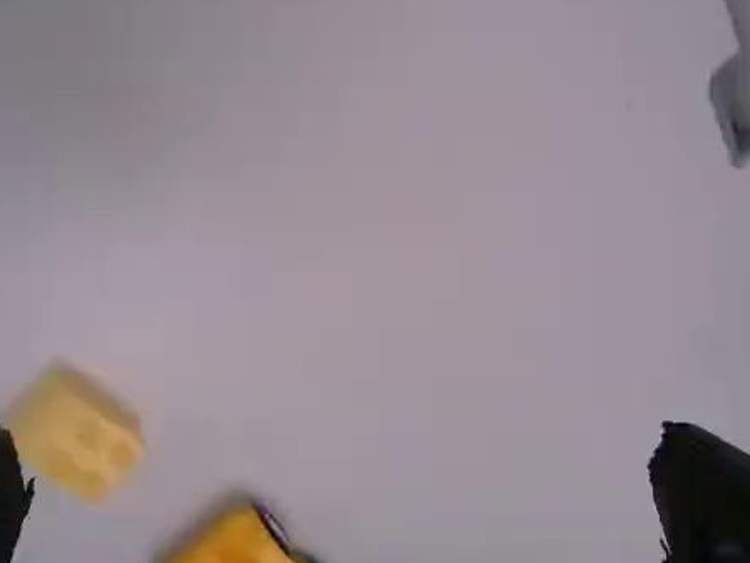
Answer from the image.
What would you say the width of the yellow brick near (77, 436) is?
5.4 centimeters
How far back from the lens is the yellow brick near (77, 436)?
25.4 centimeters
